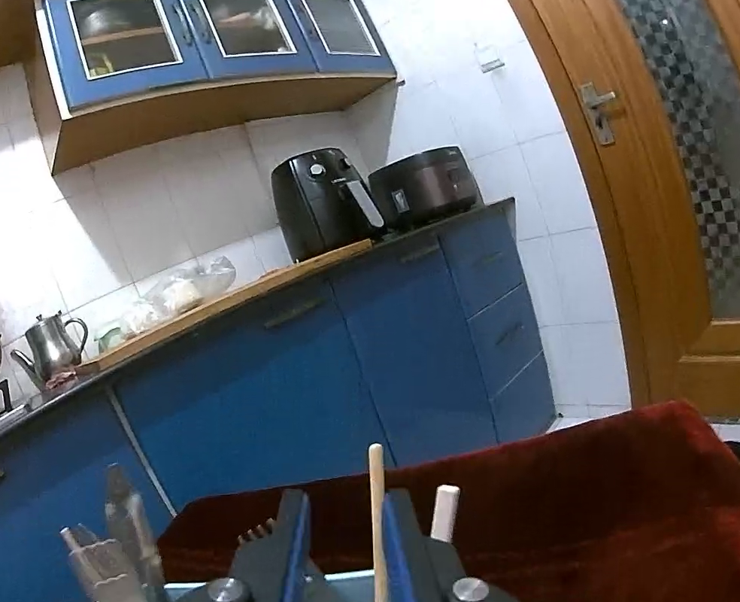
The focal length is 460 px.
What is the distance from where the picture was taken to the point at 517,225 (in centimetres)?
142.9

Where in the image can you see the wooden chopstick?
(378, 579)

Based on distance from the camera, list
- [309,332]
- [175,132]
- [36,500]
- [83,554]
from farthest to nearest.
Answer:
1. [175,132]
2. [309,332]
3. [36,500]
4. [83,554]

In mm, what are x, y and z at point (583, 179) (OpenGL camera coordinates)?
(622, 378, -1228)

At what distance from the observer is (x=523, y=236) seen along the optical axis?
143.0 centimetres

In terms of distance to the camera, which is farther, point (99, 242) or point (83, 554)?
point (99, 242)

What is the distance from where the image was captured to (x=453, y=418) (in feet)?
3.688

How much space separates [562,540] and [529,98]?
4.263 ft

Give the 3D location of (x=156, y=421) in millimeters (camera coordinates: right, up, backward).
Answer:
(-333, -178, -647)

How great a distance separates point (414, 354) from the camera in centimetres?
105.6

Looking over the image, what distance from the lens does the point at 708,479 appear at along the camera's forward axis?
23.9 cm

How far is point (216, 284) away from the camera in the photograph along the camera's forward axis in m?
1.011

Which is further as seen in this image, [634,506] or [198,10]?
[198,10]

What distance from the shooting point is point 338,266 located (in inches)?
36.30

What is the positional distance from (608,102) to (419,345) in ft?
2.869

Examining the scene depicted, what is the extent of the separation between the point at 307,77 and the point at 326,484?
3.783ft

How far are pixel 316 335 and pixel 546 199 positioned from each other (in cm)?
88.0

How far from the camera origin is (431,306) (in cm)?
111.5
